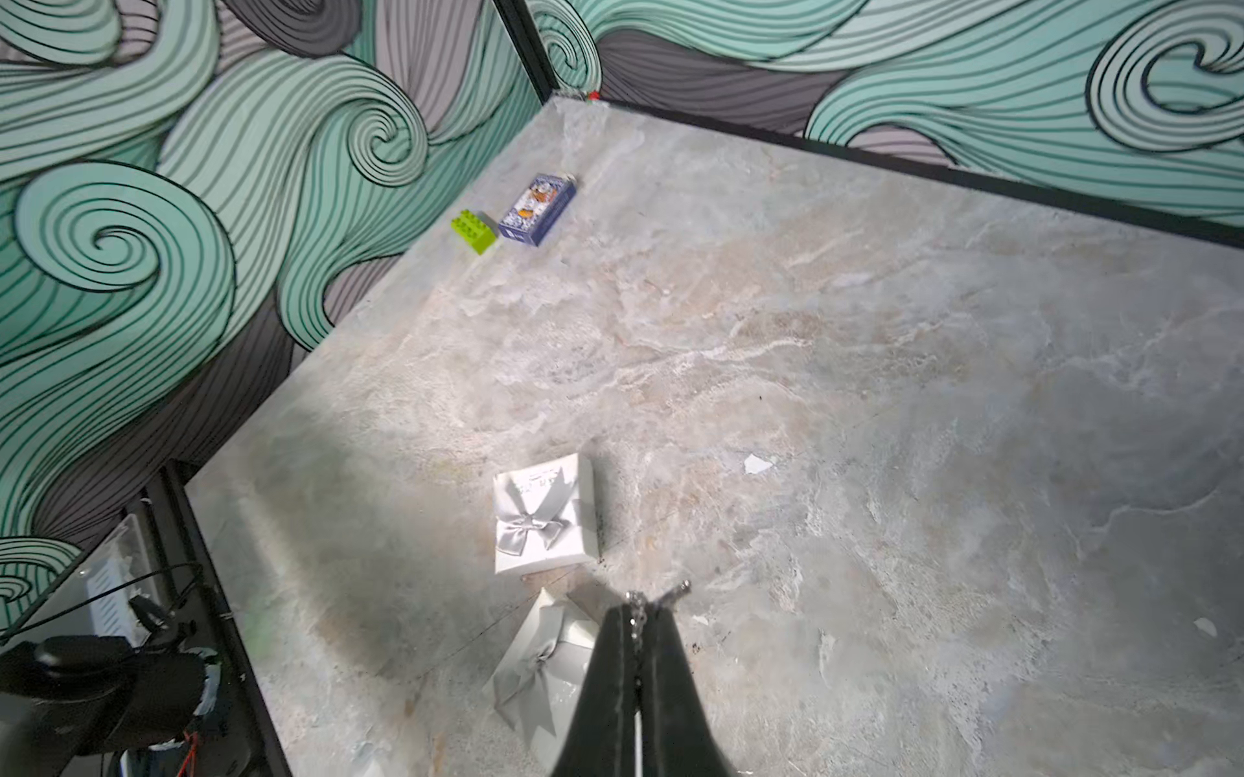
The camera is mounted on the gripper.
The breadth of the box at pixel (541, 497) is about 78 mm.
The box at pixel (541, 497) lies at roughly 337 mm from the camera.
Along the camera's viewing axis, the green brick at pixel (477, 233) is 552 mm out.
